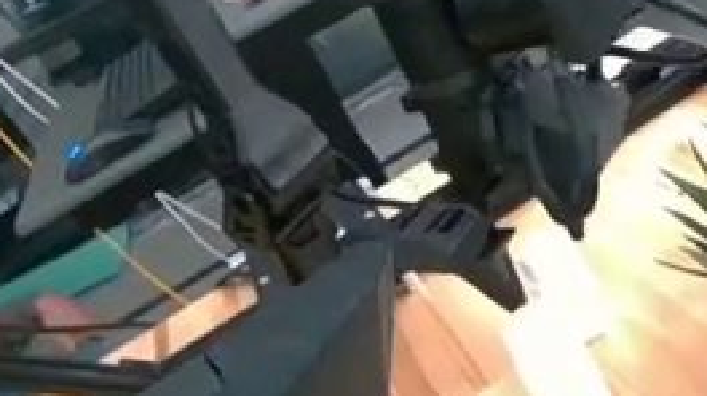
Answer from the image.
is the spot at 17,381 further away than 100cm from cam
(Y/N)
N
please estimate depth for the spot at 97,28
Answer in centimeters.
It's roughly 358.9cm from the lens.
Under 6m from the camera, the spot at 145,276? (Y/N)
Y
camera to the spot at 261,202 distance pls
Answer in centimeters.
That's 64.5cm.
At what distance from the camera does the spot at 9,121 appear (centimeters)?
Depth: 365.3cm.
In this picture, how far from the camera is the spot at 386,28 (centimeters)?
45.3cm or so.
